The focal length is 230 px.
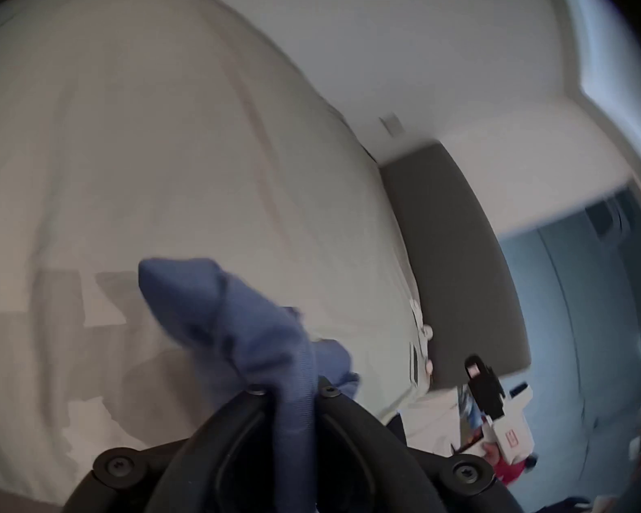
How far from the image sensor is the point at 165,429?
14.0 centimetres

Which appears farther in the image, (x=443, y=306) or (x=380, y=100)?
(x=380, y=100)

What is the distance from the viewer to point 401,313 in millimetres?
848

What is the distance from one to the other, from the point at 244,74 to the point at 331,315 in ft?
2.257

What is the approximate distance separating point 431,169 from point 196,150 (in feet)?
4.599

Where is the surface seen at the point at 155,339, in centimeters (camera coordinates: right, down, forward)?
(-15.6, 7.7, 17.2)

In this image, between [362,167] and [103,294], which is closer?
[103,294]

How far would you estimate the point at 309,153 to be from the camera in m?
0.654

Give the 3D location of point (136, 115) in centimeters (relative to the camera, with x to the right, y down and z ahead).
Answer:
(-24.7, -20.5, 21.3)

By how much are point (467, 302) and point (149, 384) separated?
3.802ft

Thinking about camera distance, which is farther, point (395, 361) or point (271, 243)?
point (395, 361)

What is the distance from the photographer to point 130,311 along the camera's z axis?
6.32 inches

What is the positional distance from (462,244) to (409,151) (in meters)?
0.794

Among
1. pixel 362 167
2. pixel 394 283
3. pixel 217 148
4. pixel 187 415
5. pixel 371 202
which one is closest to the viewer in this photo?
pixel 187 415

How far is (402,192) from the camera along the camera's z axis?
1.377m

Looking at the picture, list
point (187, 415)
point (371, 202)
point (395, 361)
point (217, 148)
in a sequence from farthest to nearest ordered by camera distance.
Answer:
point (371, 202)
point (395, 361)
point (217, 148)
point (187, 415)

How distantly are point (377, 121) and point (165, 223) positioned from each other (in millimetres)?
1476

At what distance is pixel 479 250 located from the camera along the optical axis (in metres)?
0.976

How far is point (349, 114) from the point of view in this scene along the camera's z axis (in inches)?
49.96

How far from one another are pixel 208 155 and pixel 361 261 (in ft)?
1.631

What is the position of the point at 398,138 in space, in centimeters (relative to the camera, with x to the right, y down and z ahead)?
(54.8, -81.8, 142.2)

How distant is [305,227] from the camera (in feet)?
1.559

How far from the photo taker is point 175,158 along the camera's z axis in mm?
256
